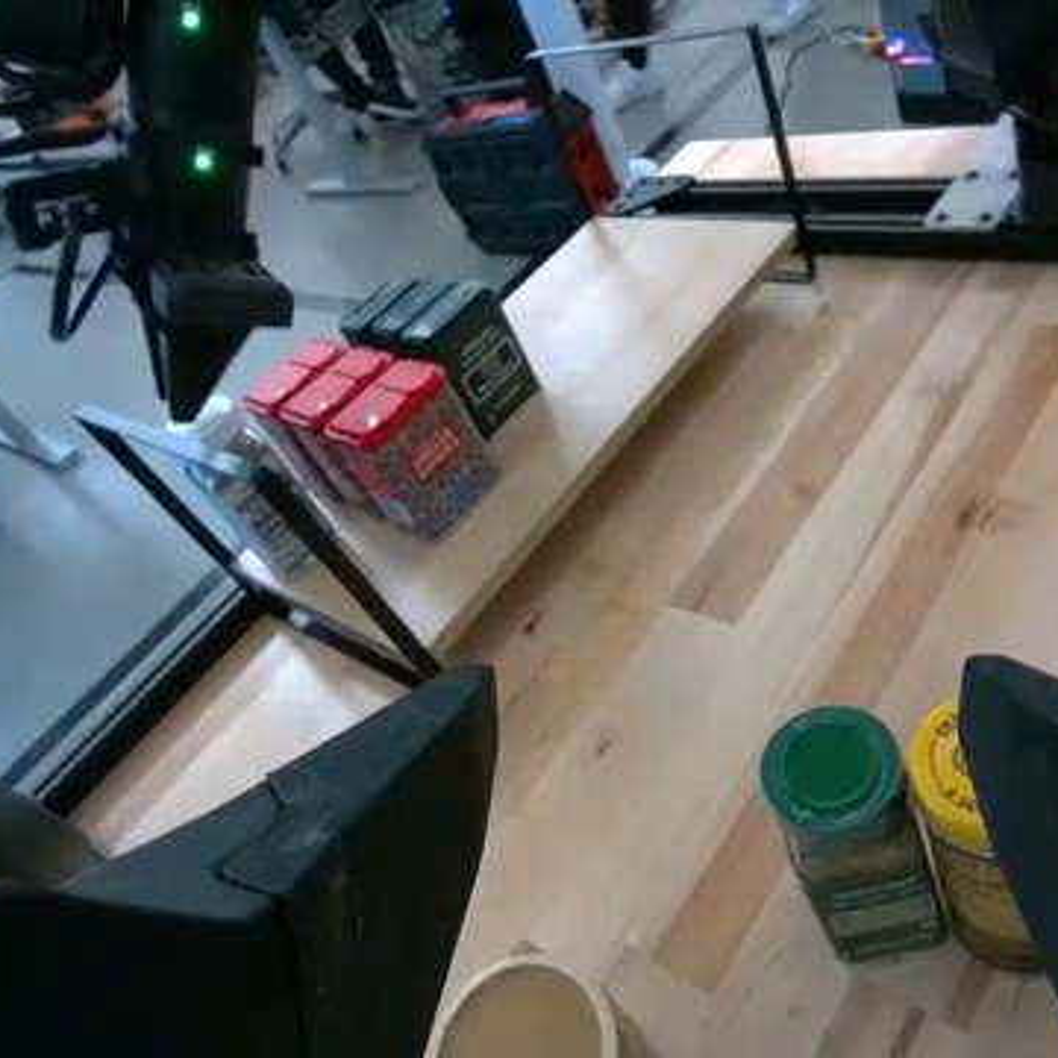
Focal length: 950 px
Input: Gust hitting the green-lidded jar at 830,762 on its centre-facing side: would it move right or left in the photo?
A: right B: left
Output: A
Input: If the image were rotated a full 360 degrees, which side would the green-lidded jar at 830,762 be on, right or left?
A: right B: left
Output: A
